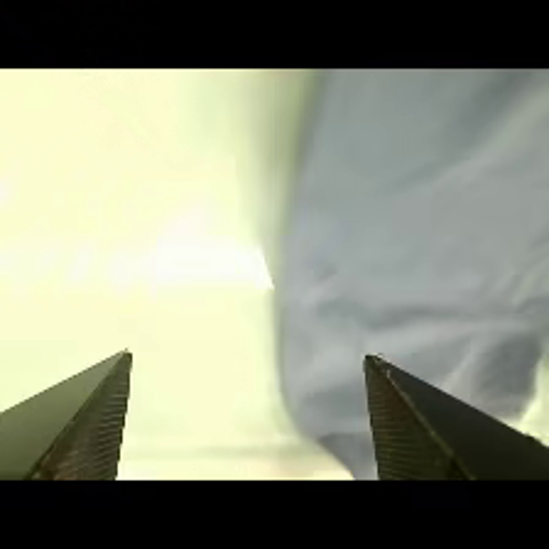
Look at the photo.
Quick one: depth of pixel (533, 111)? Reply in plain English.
In camera coordinates, pixel (533, 111) has a depth of 24.3 centimetres.
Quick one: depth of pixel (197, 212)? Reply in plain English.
In camera coordinates, pixel (197, 212) has a depth of 22.7 centimetres.
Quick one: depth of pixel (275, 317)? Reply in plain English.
In camera coordinates, pixel (275, 317) has a depth of 28.1 centimetres.
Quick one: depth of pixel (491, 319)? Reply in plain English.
In camera coordinates, pixel (491, 319) has a depth of 34.2 centimetres.
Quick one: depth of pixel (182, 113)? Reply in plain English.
In camera coordinates, pixel (182, 113) has a depth of 19.7 centimetres.
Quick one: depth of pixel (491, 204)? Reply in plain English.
In camera coordinates, pixel (491, 204) has a depth of 27.2 centimetres.
